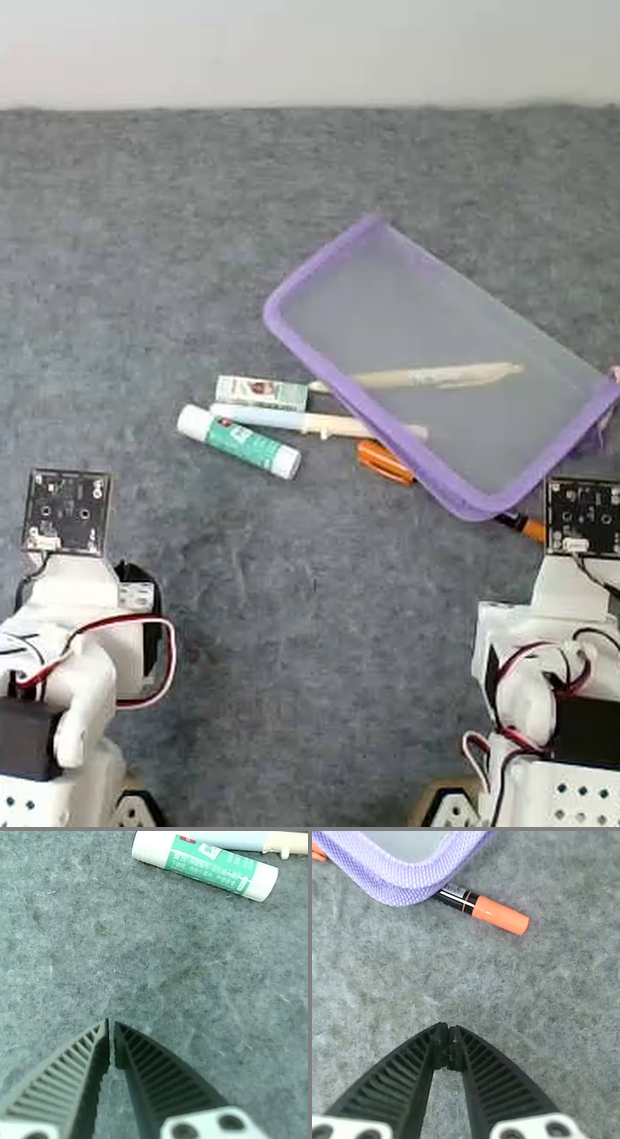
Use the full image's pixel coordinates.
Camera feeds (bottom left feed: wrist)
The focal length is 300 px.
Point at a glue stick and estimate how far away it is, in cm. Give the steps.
Location: (203, 861)
Opposite edges: (134, 839), (273, 886)
Size in the image = sqrt((273 - 134)^2 + (886 - 839)^2) = 147 px
True size ≈ 8.1 cm
Depth = focal length * true size / size in the image = 300 * 8.1 / 147 = 16.5 cm
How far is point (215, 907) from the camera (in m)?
0.175
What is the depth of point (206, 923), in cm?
17.2
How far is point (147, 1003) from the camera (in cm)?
15.7
